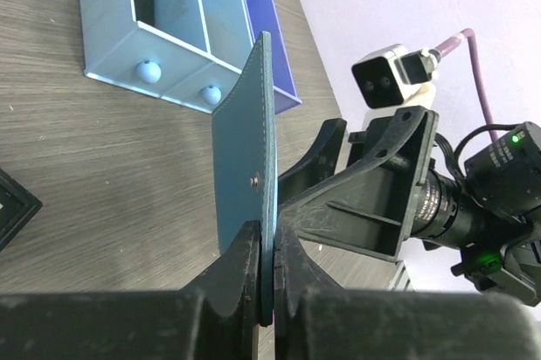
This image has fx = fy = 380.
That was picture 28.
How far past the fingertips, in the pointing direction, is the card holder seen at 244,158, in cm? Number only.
2.0

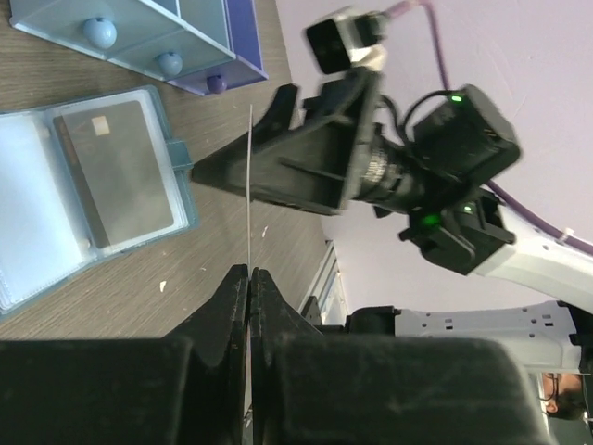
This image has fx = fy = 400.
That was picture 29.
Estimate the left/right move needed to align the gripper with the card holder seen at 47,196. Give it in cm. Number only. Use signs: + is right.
-11.6

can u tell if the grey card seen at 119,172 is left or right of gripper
left

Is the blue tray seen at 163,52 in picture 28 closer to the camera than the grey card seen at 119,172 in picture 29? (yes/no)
no

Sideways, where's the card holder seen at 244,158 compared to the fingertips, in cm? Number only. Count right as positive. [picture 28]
-0.7

